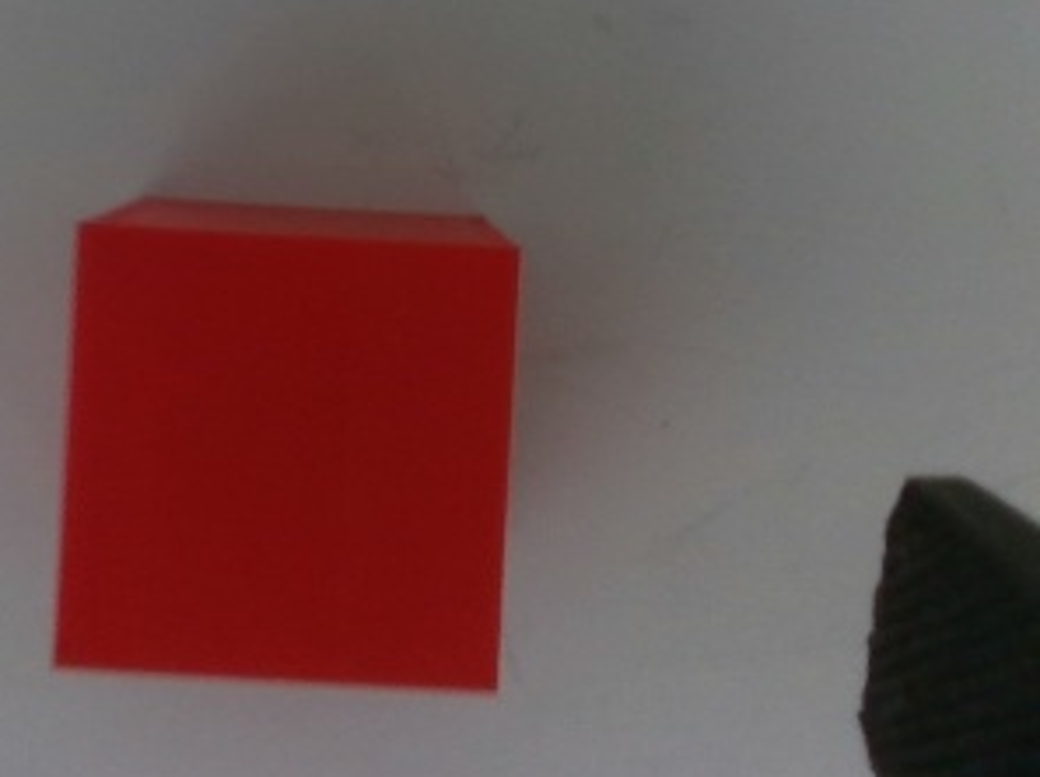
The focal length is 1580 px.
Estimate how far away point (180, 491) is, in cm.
17.2
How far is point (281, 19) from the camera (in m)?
0.228
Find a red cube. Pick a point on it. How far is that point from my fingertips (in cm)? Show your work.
Where the fingertips would meet: pixel (398, 585), depth: about 11.9 cm
Red cube: pixel (292, 344), depth: about 17.2 cm
Forward = object depth - fingertip depth = 17.2 - 11.9 = 5.3 cm
Right of the fingertips: about -0.9 cm
Down from the fingertips: about -1.2 cm
Distance = sqrt(forward^2 + right^2 + down^2) = sqrt(5.3^2 + (-0.9)^2 + (-1.2)^2) = 5.5 cm
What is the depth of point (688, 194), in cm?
22.9
